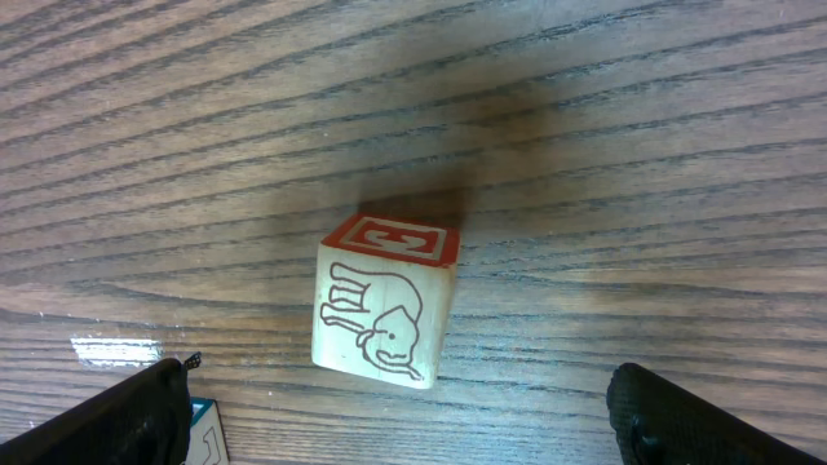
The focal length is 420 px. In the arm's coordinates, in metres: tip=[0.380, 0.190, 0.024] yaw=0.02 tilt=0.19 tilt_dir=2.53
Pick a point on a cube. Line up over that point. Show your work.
Cube: pixel (385, 275)
Where the gripper would land: (409, 382)
Offset right in the picture ~ -0.005 m
Offset up in the picture ~ 0.026 m
Picture right, in the arm's axes = (cos(yaw), sin(yaw)) = (cos(0.02), sin(0.02)) = (1.000, 0.020)
Picture up, in the arm's axes = (-sin(yaw), cos(yaw)) = (-0.020, 1.000)
Move = offset right * picture right + offset up * picture up = -0.005 * (1.000, 0.020) + 0.026 * (-0.020, 1.000) = (-0.006, 0.026) m
Target = tip + move = (0.380, 0.190) + (-0.006, 0.026) = (0.374, 0.216) m
Length of the move = sqrt((-0.006)**2 + 0.026**2) = 0.027 m
Lined up before the move (within 0.02 m)? 0.027 >= 0.02, so no
